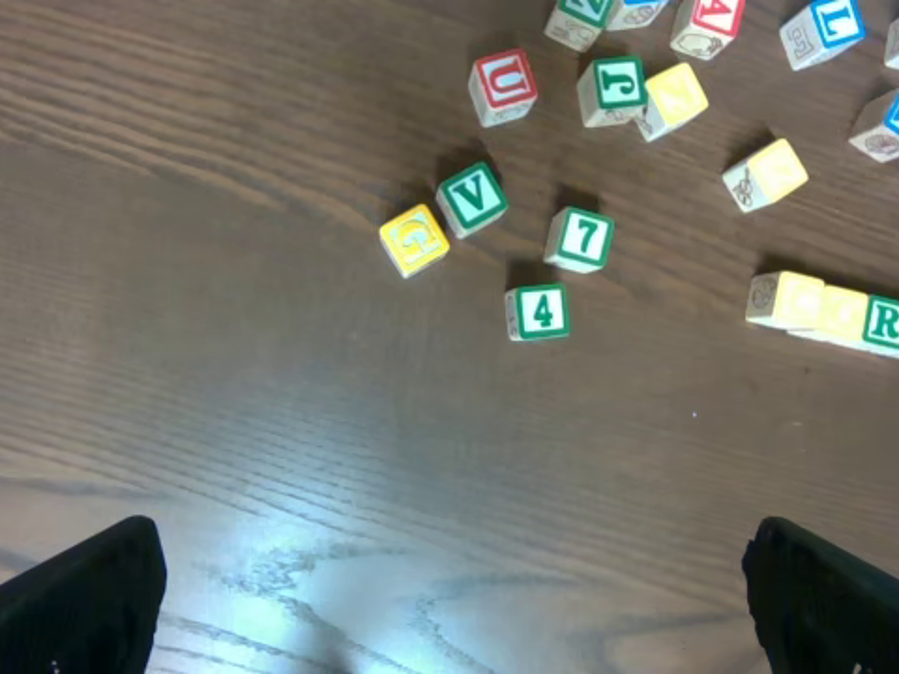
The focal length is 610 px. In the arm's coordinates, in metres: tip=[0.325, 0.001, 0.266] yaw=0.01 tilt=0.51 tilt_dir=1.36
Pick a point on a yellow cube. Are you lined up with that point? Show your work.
Yellow cube: pixel (411, 234)
Spot straight below the gripper: (392, 409)
Offset right in the picture: about 0.008 m
Offset up in the picture: about 0.100 m
Picture right, in the arm's axes = (cos(yaw), sin(yaw)) = (cos(0.01), sin(0.01)) = (1.000, 0.010)
Picture up, in the arm's axes = (-sin(yaw), cos(yaw)) = (-0.010, 1.000)
Move = offset right * picture right + offset up * picture up = 0.008 * (1.000, 0.010) + 0.100 * (-0.010, 1.000) = (0.007, 0.100) m
Target = tip + move = (0.325, 0.001) + (0.007, 0.100) = (0.332, 0.101) m
Length of the move = sqrt(0.007^2 + 0.100^2) = 0.100 m
Lined up (within 0.02 m)? 0.100 >= 0.02, so no
